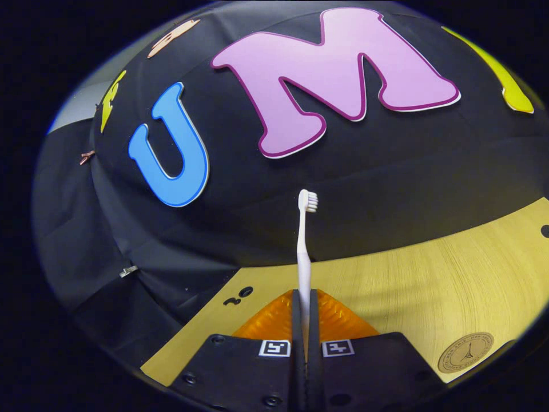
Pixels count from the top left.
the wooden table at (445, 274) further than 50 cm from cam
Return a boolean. false
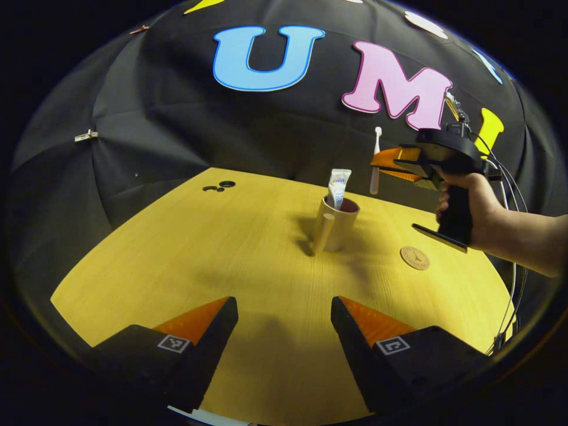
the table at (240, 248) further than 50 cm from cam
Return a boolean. false
